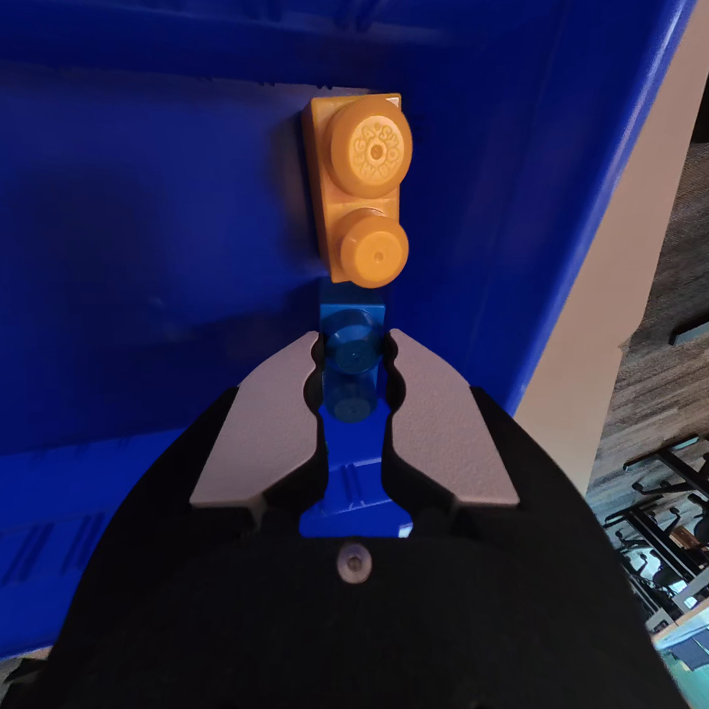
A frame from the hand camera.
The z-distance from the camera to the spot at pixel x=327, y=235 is 12 cm.
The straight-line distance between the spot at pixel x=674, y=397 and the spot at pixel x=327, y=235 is 262 cm.
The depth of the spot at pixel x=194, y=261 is 15 cm.
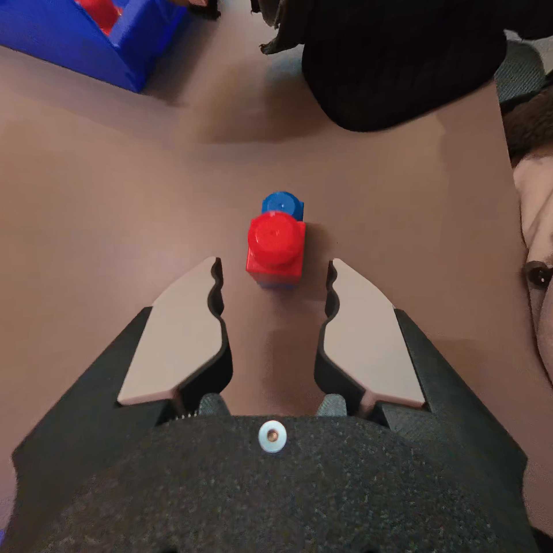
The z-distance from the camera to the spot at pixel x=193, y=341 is 7 cm.
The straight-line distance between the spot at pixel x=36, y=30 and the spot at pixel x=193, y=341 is 33 cm.
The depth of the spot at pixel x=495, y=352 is 19 cm.
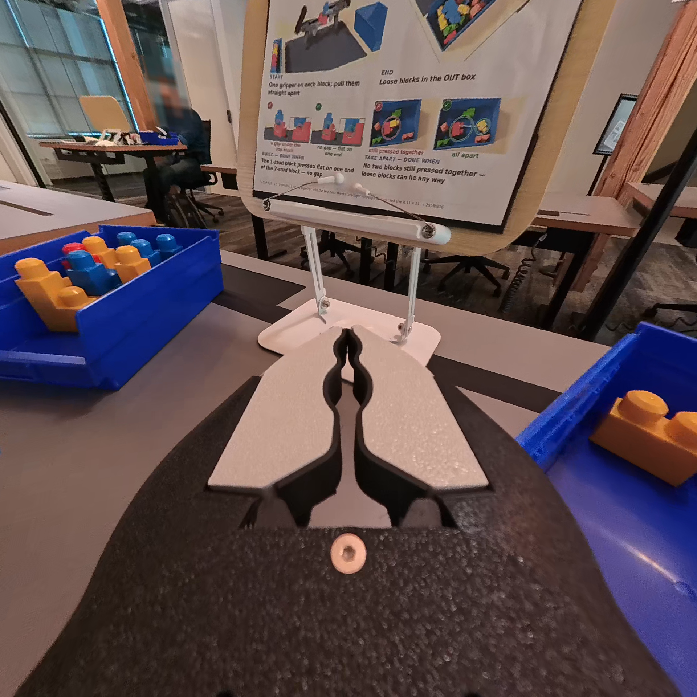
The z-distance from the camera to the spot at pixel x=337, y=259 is 272 cm.
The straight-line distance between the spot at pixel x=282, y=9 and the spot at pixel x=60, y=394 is 46 cm.
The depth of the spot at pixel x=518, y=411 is 31 cm.
